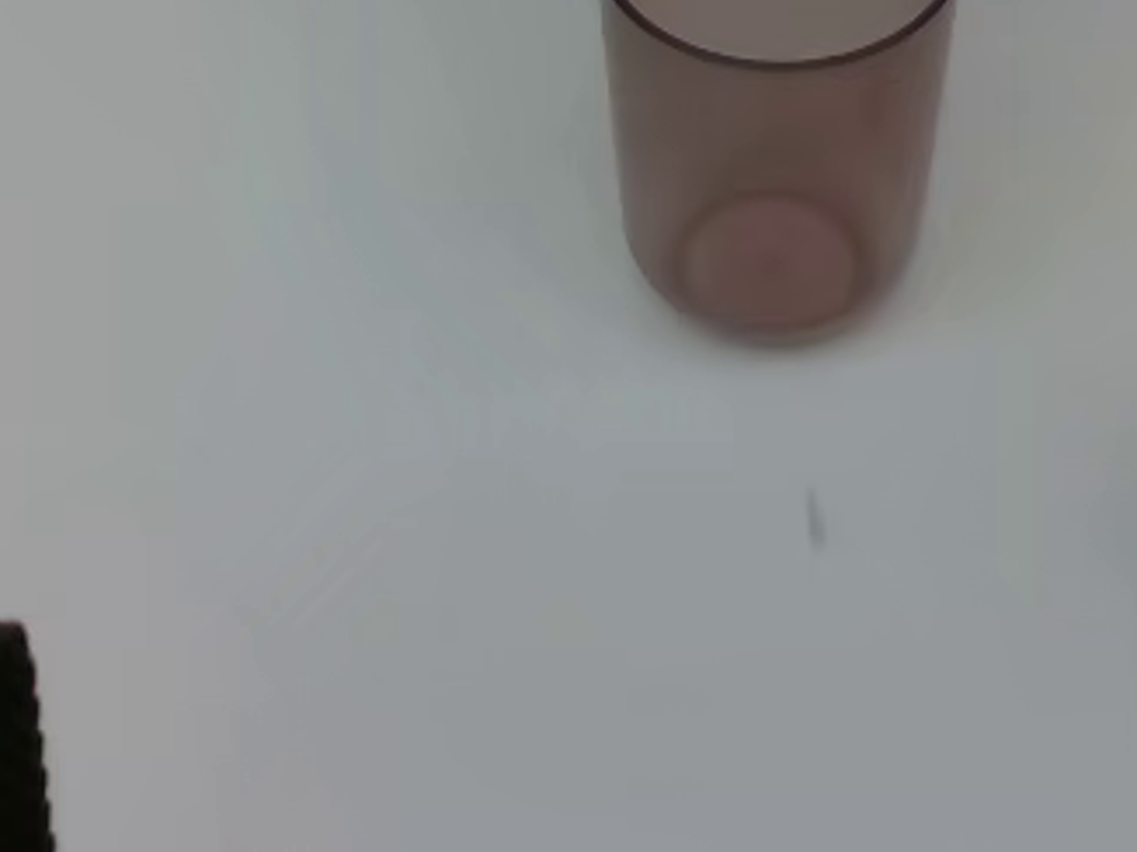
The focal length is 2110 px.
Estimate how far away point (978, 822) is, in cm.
38.8
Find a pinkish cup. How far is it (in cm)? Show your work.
Location: (780, 88)
Edges: (610, 81), (944, 81)
Span in pixels = 944 − 610 = 334 px
Actual span ≈ 6.4 cm
Distance from the camera = focal length × actual span ÷ span in pixels = 2110 × 6.4 ÷ 334 = 40.4 cm
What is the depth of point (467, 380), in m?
0.45
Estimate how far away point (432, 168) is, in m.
0.49
